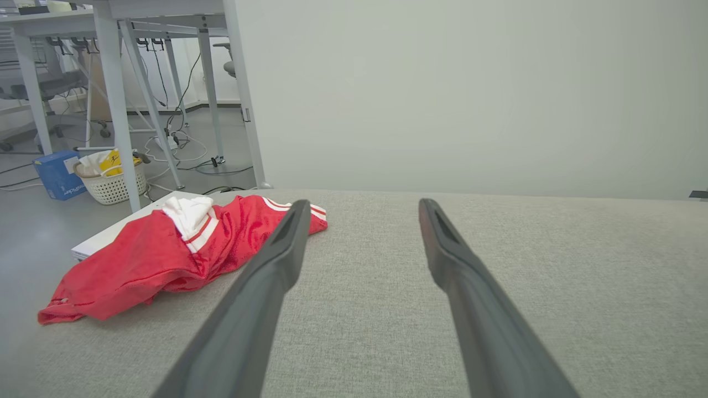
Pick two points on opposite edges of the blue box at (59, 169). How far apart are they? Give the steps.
Real span ≈ 22.0 cm
Edge pixels: (54, 153), (68, 198)
Apparent span = √((68 − 54)² + (198 − 153)²) = 47 px
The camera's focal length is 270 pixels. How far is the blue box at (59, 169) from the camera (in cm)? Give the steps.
Distance = focal length × real span / apparent span = 270 × 22.0 / 47 = 126.4 cm
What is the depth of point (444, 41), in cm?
55.9
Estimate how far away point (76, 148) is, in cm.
184.8
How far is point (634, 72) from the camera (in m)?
0.535
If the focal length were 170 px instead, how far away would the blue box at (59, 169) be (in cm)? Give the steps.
Distance = focal length × real span / apparent span = 170 × 22.0 / 47 = 79.6 cm
